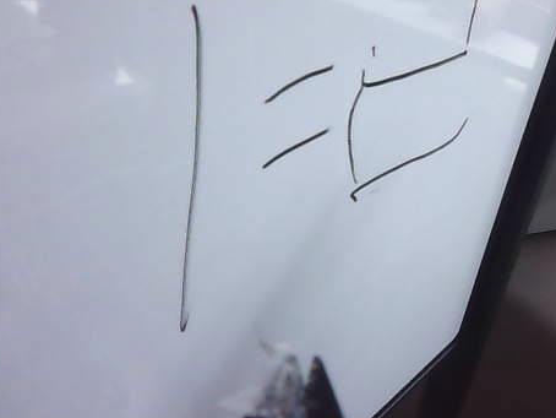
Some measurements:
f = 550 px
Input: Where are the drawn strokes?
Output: The strokes are on the white board.
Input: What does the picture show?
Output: A close, tilted view of a glossy white board with a few thin hand-drawn strokes on it and a dark edge at one side.
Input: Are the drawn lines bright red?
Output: No, they're black.
Input: does the gripper's pointing line pass within 5 centimetres of the point at column 415, row 69
Write 1 for yes and 0 for no.
Output: 1
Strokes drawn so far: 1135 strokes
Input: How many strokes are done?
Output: 1135 strokes
